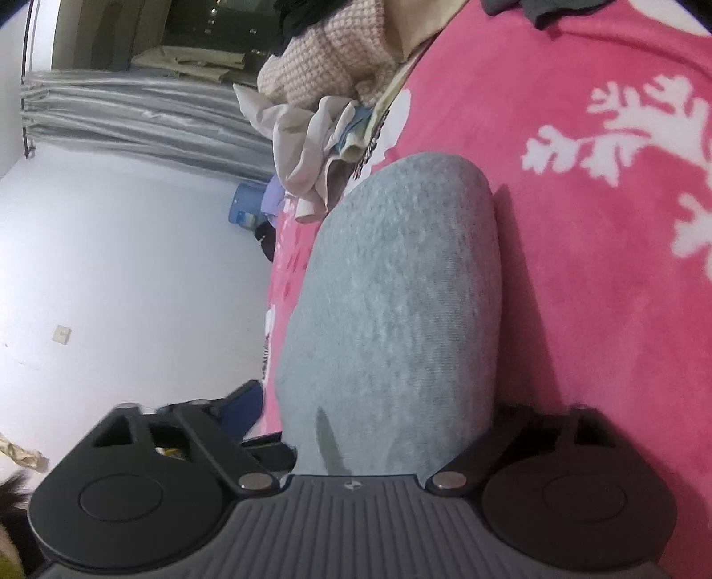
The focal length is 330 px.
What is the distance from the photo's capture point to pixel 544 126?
12.3cm

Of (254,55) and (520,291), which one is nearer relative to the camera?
(520,291)

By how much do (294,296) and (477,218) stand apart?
1.607 feet

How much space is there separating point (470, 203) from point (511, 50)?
0.14 meters

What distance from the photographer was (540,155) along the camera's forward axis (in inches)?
4.90

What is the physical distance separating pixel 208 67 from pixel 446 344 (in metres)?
2.99

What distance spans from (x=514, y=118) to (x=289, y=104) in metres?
0.38

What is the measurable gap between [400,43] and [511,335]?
372mm

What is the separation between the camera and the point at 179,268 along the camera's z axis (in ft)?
5.15

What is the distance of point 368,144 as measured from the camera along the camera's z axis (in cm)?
39.6

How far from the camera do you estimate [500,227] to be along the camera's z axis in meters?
0.14

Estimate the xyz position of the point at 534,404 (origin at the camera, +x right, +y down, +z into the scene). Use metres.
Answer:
(0.065, 0.035, 0.105)

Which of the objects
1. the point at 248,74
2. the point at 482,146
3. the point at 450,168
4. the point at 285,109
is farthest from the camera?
the point at 248,74

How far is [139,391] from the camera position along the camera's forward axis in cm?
118.5

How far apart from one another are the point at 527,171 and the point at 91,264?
73.77 inches

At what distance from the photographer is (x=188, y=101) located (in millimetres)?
1374

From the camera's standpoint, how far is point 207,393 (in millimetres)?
1330

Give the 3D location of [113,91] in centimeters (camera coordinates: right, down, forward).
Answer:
(-130.4, -116.6, 116.3)

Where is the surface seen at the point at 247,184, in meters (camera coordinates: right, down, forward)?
(-0.619, -0.709, 1.784)

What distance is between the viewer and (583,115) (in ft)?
0.33

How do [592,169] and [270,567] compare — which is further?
[592,169]

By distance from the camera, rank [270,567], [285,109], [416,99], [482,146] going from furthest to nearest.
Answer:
[285,109] → [416,99] → [482,146] → [270,567]

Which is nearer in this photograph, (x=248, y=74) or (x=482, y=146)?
(x=482, y=146)
